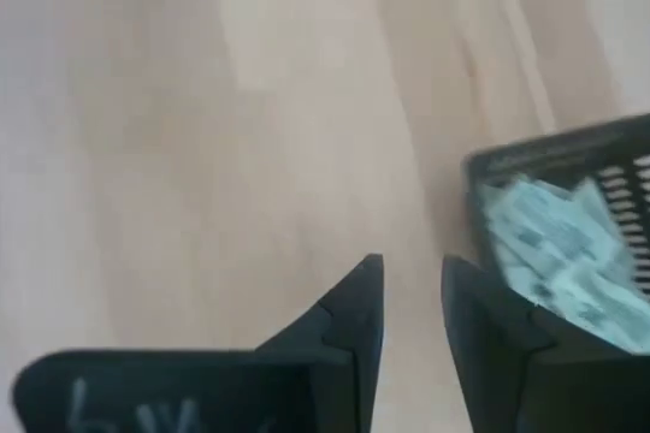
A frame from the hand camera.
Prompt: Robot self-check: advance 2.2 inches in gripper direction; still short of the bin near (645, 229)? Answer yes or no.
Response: Yes

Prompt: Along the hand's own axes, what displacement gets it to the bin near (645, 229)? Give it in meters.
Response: Right: 0.141 meters, down: 0.027 meters, forward: 0.104 meters

